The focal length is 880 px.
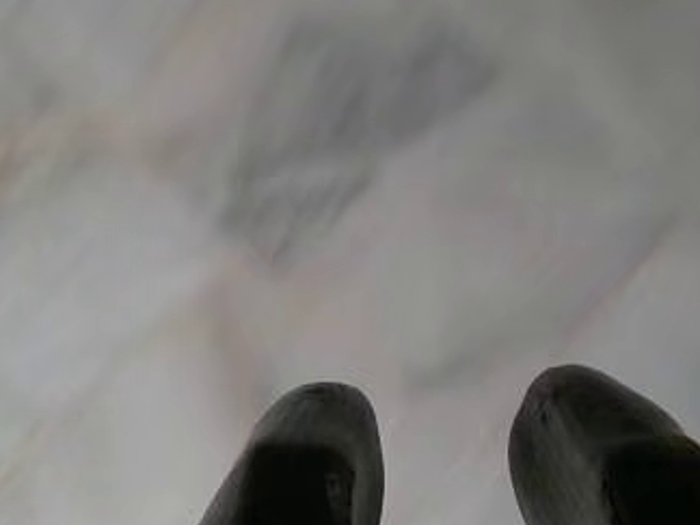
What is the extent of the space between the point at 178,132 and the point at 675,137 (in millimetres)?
452

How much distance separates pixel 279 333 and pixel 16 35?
39.1cm

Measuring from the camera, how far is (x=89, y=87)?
0.841 m

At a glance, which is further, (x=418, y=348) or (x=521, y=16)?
(x=521, y=16)

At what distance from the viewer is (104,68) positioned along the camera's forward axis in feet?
2.760

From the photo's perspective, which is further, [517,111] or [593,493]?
[517,111]

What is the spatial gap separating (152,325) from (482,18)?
40.5cm

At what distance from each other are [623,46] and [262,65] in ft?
1.081

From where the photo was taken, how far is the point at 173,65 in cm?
82.9

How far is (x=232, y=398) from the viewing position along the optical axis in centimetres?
75.7

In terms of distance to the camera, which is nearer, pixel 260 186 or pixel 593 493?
pixel 593 493

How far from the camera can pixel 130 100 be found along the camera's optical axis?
831mm

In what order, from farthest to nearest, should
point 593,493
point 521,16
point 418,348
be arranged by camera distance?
1. point 521,16
2. point 418,348
3. point 593,493

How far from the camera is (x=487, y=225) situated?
0.761m

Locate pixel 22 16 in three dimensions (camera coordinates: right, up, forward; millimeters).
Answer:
(-309, 230, 867)

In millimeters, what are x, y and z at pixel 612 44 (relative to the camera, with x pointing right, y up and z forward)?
(241, 198, 817)

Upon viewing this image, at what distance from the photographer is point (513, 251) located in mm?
754

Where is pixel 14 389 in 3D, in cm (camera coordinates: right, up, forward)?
(-30.8, -11.9, 80.9)

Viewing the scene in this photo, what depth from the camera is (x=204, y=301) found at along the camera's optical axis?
780mm

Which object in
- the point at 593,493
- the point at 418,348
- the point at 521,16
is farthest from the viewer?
the point at 521,16

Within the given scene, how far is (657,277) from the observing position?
2.501ft

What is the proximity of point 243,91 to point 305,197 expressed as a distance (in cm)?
11.7

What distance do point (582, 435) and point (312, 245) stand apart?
2.271 ft
